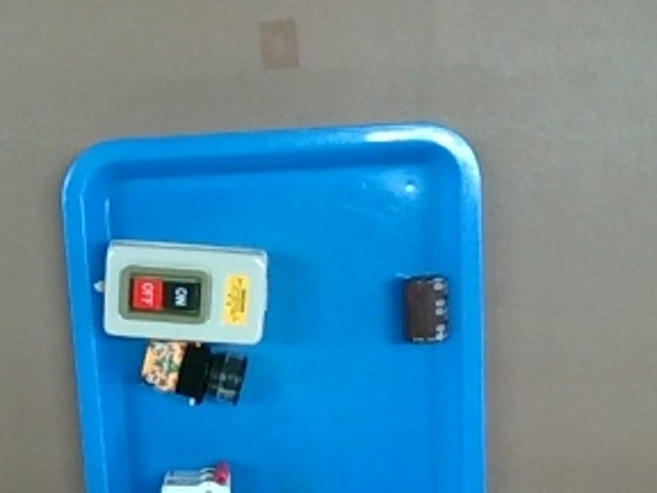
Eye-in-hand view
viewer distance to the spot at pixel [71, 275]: 551mm
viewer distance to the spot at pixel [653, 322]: 625mm
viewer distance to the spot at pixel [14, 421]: 579mm
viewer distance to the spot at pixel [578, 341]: 620mm
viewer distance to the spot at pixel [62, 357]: 581mm
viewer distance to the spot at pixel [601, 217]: 617mm
